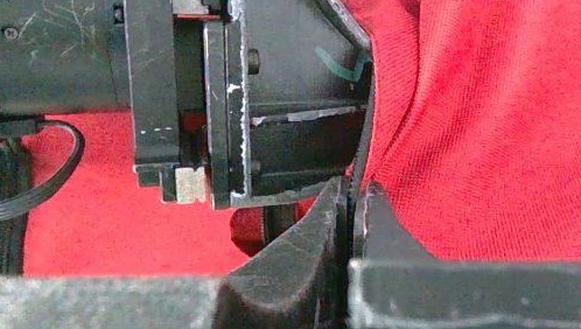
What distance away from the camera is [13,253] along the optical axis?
0.308m

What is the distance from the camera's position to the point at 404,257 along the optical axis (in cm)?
8.5

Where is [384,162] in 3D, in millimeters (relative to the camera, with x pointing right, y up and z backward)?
(32, 1, -169)

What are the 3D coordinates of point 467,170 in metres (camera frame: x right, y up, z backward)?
(0.068, -0.003, -0.189)

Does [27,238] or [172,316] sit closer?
[172,316]

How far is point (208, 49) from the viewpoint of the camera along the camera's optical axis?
135mm

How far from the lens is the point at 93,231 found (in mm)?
319

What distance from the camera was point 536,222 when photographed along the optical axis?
18.9cm

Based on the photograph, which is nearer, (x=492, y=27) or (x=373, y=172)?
(x=373, y=172)

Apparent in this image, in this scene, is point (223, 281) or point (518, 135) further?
point (518, 135)

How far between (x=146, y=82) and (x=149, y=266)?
20.1 cm

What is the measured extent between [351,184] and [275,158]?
2.6cm

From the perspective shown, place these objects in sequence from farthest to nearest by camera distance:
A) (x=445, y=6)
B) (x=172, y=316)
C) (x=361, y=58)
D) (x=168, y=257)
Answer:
(x=168, y=257) → (x=445, y=6) → (x=361, y=58) → (x=172, y=316)

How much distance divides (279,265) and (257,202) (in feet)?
0.215

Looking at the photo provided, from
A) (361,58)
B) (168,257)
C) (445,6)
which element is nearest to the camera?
(361,58)

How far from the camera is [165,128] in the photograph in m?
0.135

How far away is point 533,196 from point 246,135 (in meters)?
0.123

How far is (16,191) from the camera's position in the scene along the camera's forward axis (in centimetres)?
30.8

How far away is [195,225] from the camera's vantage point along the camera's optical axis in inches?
12.20

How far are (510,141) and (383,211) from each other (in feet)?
0.366

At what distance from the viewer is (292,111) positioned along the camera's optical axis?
0.155 metres

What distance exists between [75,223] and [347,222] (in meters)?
0.245

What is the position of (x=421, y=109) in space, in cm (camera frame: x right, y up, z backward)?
(4.6, 2.0, -17.4)
